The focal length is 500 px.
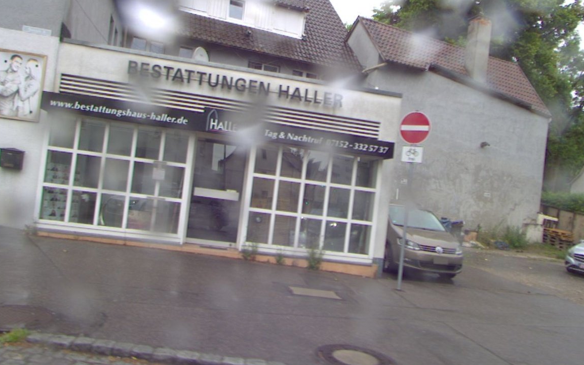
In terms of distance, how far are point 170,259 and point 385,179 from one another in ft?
15.8

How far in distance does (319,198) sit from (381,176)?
1430mm

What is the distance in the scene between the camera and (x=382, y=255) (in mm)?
10785

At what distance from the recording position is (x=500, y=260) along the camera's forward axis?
17.3 m

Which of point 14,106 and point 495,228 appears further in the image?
point 495,228

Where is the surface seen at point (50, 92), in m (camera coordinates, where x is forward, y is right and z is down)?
(9.64, -4.67, -1.67)

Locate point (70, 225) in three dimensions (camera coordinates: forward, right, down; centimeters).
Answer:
(932, -414, 78)

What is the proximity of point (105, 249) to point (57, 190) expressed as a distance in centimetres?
160

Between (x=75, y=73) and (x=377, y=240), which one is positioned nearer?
(x=75, y=73)

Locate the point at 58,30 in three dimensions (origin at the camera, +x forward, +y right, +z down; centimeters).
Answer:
(970, -454, -284)

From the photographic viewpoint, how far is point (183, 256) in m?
9.30

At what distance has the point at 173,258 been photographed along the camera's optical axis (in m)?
9.09

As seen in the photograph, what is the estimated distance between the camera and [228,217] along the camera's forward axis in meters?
15.0

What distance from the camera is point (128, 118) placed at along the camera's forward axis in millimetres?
9321

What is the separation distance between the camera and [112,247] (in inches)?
362

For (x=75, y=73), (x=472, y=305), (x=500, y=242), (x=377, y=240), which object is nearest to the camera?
(x=472, y=305)

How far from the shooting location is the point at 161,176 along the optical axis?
9.56 metres

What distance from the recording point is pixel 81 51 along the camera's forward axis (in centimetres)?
982

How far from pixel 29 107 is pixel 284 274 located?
5.80 meters

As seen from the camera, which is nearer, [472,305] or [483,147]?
[472,305]

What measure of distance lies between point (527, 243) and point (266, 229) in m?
16.8

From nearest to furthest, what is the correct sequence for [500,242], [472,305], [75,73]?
[472,305] < [75,73] < [500,242]

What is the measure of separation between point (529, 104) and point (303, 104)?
16896 mm
